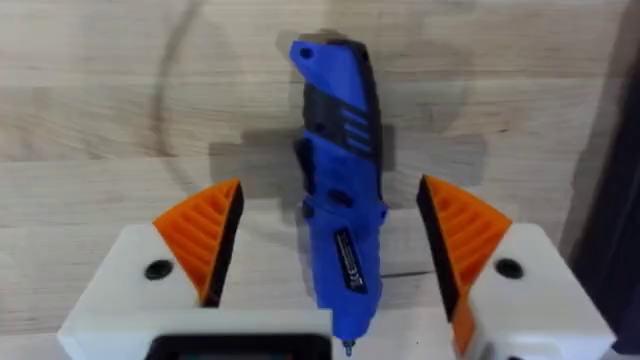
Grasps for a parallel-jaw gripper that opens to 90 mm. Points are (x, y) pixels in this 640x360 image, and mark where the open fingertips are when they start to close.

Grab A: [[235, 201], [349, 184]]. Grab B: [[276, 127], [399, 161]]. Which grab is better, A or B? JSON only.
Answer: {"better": "B", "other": "finger_hits_object"}

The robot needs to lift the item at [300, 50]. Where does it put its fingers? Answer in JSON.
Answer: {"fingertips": [[286, 203], [398, 188]]}

